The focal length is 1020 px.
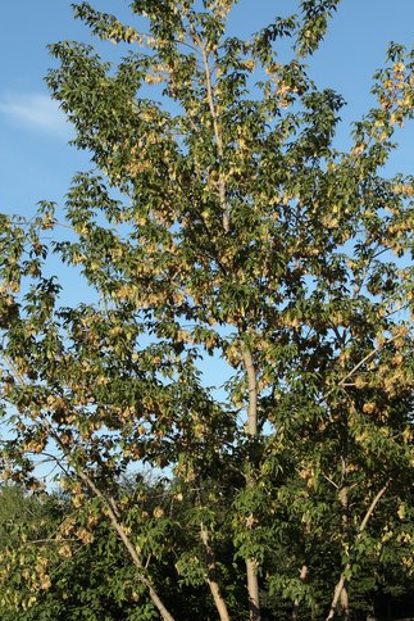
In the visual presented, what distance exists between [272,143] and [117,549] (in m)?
5.25

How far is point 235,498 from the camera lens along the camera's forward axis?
11.3m

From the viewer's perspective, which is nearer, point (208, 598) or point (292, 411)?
point (292, 411)

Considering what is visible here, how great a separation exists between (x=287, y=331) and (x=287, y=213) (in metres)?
1.43

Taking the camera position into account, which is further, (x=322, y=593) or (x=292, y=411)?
(x=322, y=593)

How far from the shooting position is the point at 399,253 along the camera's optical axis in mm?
12171

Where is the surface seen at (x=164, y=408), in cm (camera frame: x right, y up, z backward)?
(-46, -107, -1116)

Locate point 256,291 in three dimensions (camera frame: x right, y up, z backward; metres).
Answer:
(0.55, 0.20, -11.21)

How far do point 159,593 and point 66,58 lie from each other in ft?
22.3

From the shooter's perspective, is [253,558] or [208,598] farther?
[208,598]

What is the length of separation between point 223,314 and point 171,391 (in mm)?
1033

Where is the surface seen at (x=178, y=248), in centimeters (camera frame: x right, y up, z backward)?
(-33, 72, -1194)

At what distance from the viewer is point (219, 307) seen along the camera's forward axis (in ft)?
37.1

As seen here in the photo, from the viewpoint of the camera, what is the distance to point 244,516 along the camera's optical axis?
10933 mm

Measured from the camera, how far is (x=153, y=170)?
12.0 meters

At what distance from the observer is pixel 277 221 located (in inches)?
481

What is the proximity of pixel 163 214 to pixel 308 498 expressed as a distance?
12.3 feet

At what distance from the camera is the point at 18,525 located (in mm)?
11125

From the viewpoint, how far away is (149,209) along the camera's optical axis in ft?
39.7

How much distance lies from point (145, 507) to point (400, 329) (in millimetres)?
3804

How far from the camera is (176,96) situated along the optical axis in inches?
516
